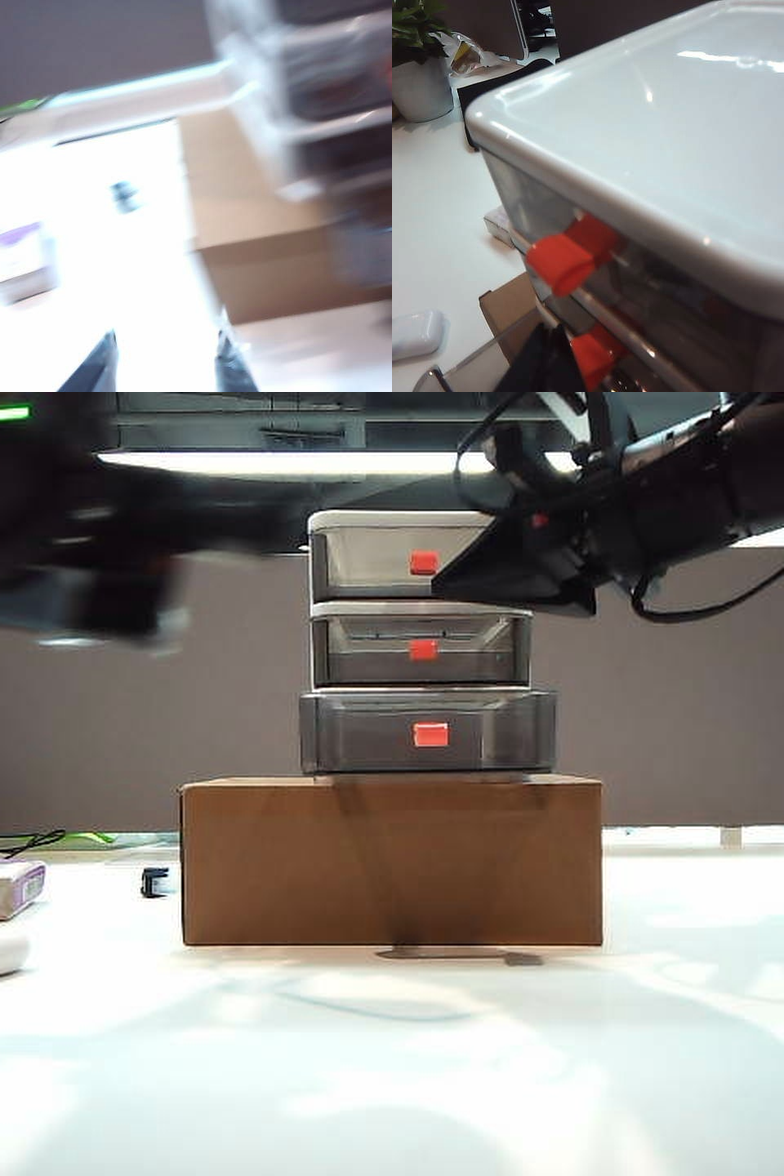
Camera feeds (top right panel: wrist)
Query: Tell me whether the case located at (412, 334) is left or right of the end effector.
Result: I'm going with left.
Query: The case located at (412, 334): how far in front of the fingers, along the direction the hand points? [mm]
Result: Looks like 159 mm.
